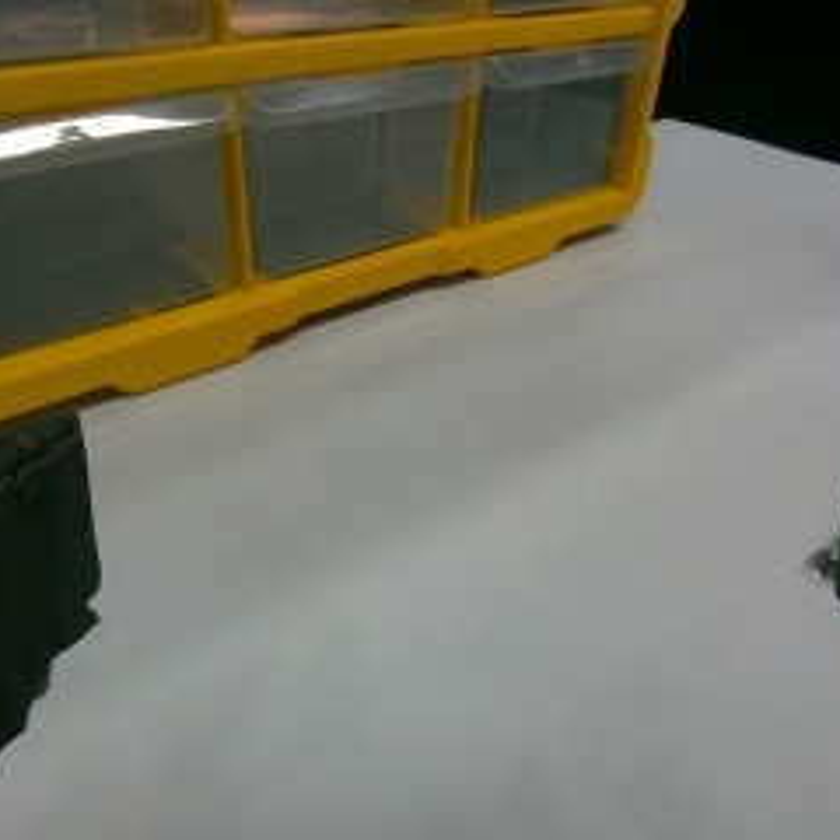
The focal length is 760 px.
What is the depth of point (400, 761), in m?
0.18
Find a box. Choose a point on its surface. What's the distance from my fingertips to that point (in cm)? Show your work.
Where the fingertips would meet: at (460, 471), depth ~ 11.4 cm
Box: at (57, 211), depth ~ 26.3 cm
Forward = object depth - fingertip depth = 26.3 - 11.4 = 14.9 cm
Right of the fingertips ~ -12.7 cm
Down from the fingertips ~ -8.0 cm
Straight-line distance = sqrt(forward**2 + right**2 + down**2) = sqrt(14.9**2 + (-12.7)**2 + (-8.0)**2) = 21.1 cm
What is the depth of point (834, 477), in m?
0.28
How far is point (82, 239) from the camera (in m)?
0.27
